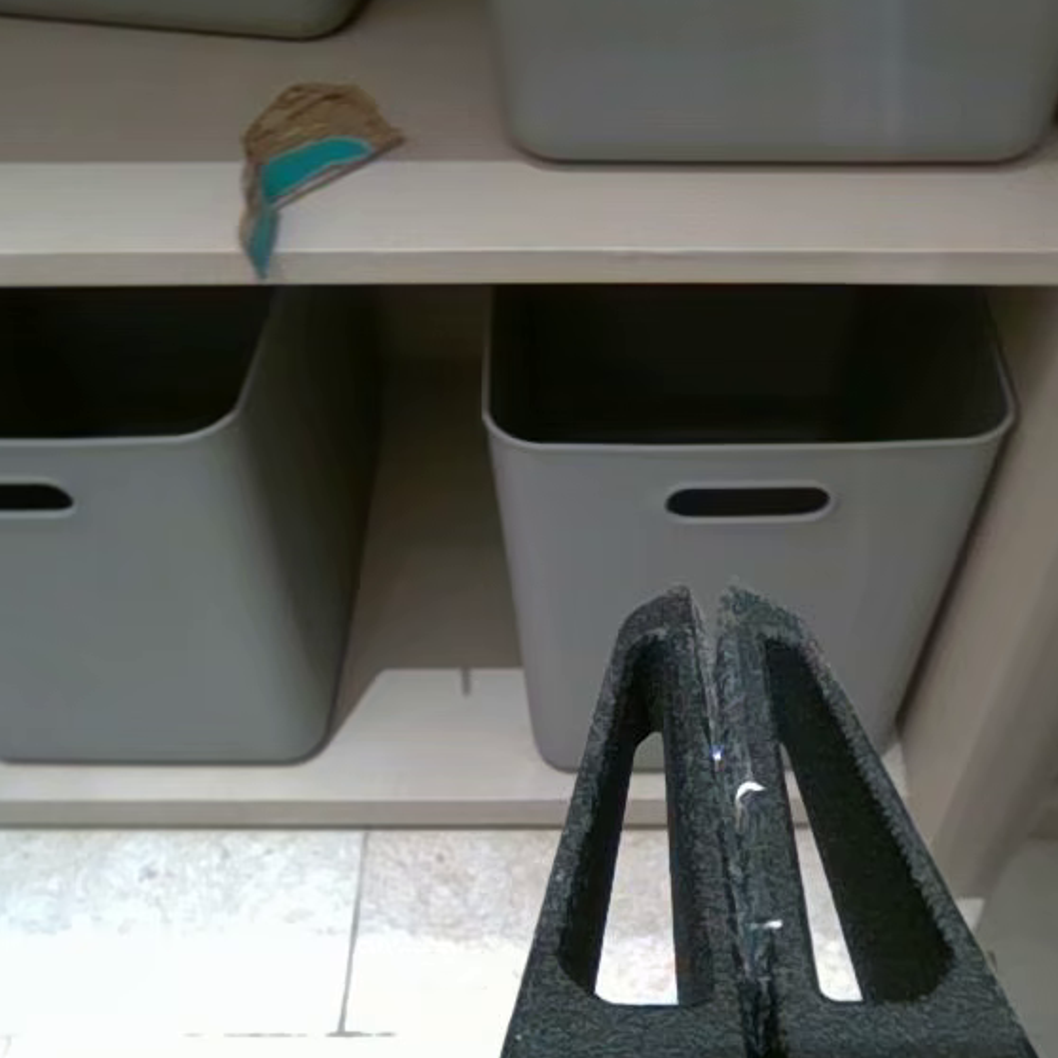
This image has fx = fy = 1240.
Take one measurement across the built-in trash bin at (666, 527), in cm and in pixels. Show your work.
Actual size ≈ 23.5 cm
Edges: (503, 527), (967, 527)
Size in the image = 967 − 503 = 464 px
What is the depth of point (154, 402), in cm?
90.1
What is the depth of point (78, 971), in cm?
77.2
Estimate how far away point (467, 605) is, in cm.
91.1
